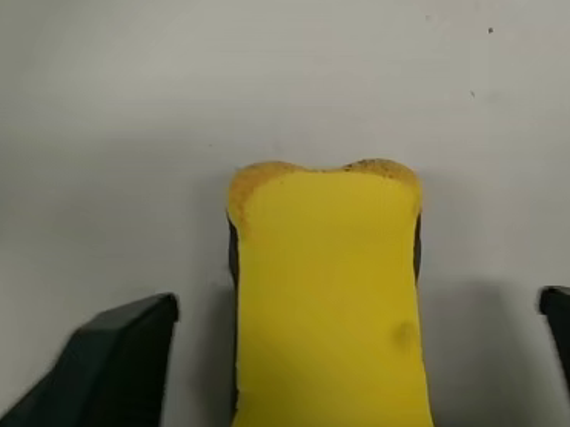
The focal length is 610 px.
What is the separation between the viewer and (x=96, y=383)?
2.70 inches

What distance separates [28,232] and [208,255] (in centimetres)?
3.7

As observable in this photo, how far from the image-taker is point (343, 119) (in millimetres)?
137

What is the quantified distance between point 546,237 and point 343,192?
0.04m

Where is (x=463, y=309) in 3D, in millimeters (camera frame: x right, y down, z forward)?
(34, 19, 115)

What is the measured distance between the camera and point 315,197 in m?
0.11

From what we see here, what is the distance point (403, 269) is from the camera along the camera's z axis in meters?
0.10

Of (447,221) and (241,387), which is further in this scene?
(447,221)

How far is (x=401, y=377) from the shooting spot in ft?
0.31

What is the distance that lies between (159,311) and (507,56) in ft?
0.34

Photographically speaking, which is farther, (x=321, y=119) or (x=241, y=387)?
(x=321, y=119)

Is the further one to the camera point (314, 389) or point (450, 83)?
point (450, 83)

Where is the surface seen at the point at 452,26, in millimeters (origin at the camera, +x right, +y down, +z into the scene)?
(41, -45, 150)

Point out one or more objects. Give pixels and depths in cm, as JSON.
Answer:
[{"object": "eraser", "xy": [331, 372], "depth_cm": 9.3}]

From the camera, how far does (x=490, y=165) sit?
0.13m

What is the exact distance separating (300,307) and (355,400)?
0.67 inches

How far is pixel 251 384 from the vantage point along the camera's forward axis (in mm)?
93

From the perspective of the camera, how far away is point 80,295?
118 mm
